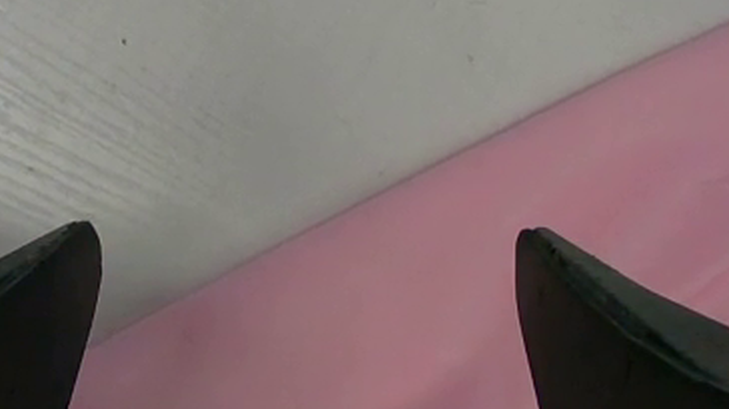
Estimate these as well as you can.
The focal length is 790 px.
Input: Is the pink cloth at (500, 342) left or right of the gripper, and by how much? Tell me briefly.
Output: 0.071 meters to the right, more or less.
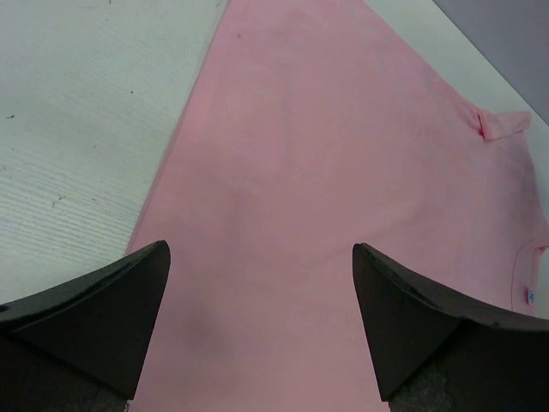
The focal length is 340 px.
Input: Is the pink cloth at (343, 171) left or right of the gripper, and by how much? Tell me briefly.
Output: 0.073 meters to the right, more or less.
